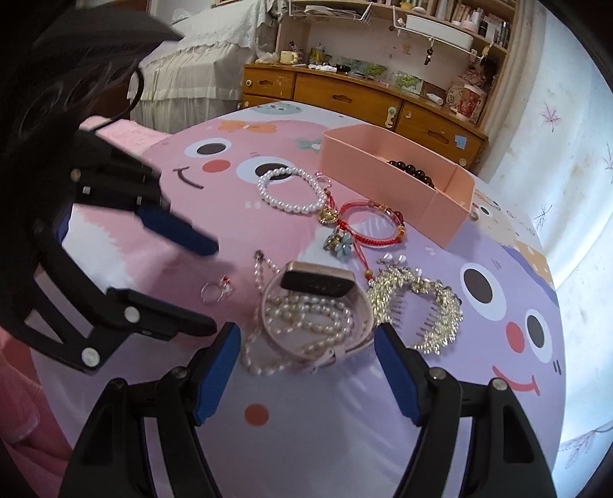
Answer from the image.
A straight line from the spot at 308,295 to the pink smartwatch at 317,303 would be 0.7 centimetres long.
Between the spot at 166,94 and the spot at 408,206, the distance is 175.2 centimetres.
The spot at 308,295 has a depth from the camera of 14.6 centimetres.
The Euclidean distance from the spot at 302,287 to the spot at 440,221 measures 14.8 centimetres.
